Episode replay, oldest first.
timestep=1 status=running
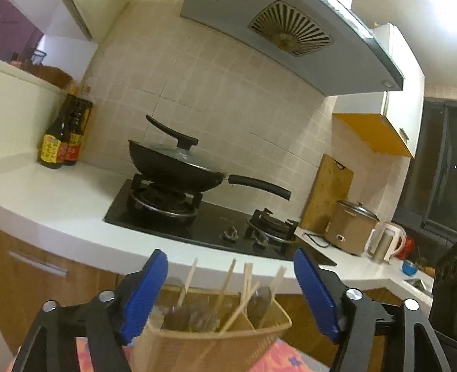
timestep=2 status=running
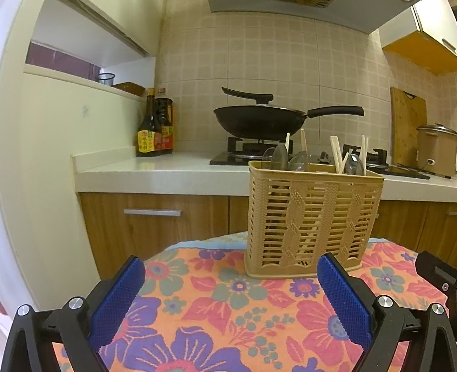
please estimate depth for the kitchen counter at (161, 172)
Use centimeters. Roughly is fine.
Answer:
44 centimeters
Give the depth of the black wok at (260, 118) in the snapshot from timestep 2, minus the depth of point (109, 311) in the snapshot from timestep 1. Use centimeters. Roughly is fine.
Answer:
53 centimeters
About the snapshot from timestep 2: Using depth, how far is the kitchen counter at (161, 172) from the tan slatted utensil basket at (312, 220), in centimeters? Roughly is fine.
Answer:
32 centimeters
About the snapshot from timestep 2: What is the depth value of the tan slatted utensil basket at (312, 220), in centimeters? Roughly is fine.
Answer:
25 centimeters
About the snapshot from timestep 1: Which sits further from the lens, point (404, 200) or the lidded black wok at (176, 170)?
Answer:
Point (404, 200)
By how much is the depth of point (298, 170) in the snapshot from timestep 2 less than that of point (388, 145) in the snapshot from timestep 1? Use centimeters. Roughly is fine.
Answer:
84 centimeters
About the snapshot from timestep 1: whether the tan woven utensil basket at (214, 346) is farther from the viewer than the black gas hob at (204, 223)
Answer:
Nope
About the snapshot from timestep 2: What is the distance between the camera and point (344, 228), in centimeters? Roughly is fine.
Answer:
25 centimeters
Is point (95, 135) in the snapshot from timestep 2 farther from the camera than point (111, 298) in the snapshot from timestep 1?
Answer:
Yep
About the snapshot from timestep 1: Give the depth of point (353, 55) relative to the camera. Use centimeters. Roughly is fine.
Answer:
63 centimeters
